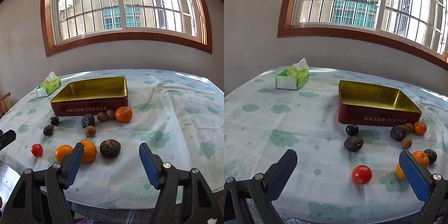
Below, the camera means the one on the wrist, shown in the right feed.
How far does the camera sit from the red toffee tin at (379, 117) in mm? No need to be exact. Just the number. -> 280
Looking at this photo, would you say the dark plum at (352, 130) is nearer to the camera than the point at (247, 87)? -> Yes.
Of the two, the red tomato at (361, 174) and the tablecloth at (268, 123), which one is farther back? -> tablecloth
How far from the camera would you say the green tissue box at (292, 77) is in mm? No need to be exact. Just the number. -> 404
